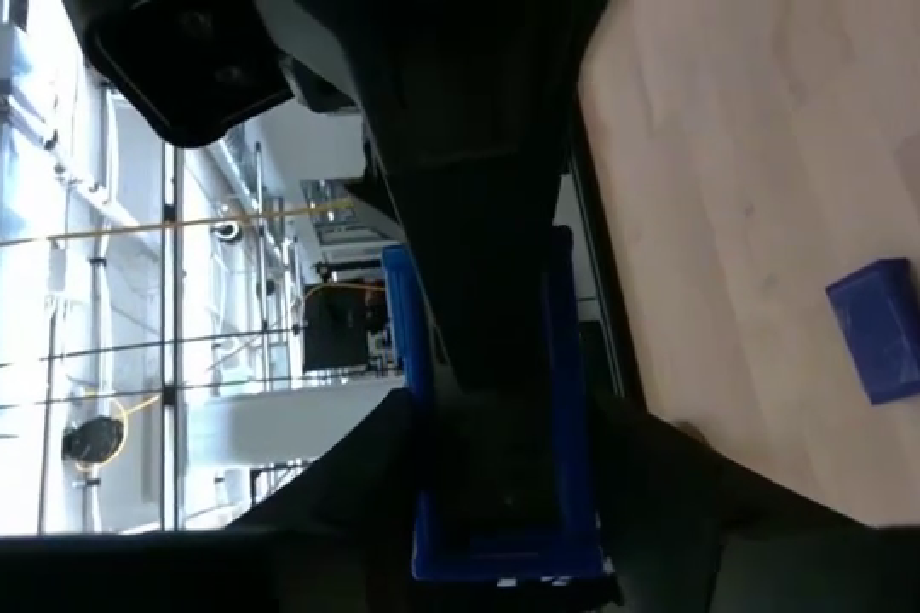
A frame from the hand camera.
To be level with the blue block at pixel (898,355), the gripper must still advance 12.7 cm.
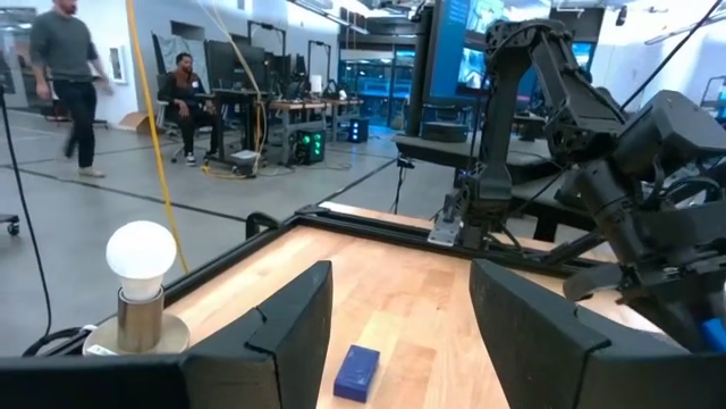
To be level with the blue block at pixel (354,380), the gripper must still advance 19.3 cm.
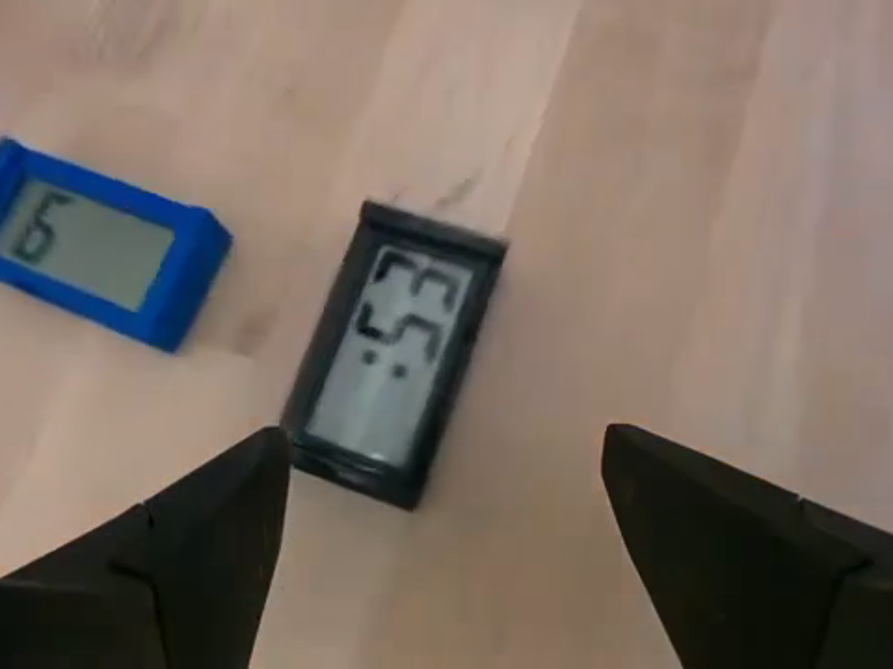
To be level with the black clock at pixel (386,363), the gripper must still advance 2.8 cm.
